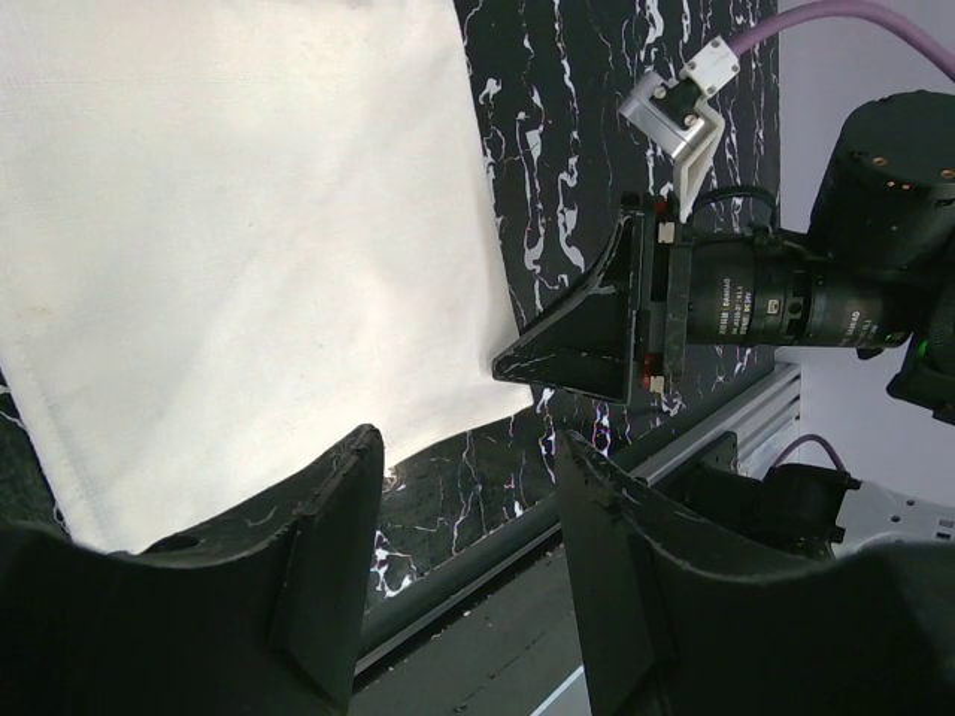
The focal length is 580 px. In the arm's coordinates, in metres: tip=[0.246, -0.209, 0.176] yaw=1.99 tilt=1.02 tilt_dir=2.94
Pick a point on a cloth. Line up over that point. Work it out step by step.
Cloth: pixel (249, 261)
Spot straight below the gripper: (232, 377)
Error right in the picture ≈ 0.010 m
Error up in the picture ≈ 0.054 m
Picture right, in the arm's axes = (cos(yaw), sin(yaw)) = (cos(1.99), sin(1.99)) = (-0.407, 0.913)
Picture up, in the arm's axes = (-sin(yaw), cos(yaw)) = (-0.913, -0.407)
Move = error right * picture right + error up * picture up = 0.010 * (-0.407, 0.913) + 0.054 * (-0.913, -0.407) = (-0.053, -0.013) m
Target = tip + move = (0.246, -0.209) + (-0.053, -0.013) = (0.193, -0.222) m
Distance to move = sqrt((-0.053)^2 + (-0.013)^2) = 0.055 m
Lined up before moving (within 0.02 m)? 0.055 >= 0.02, so no
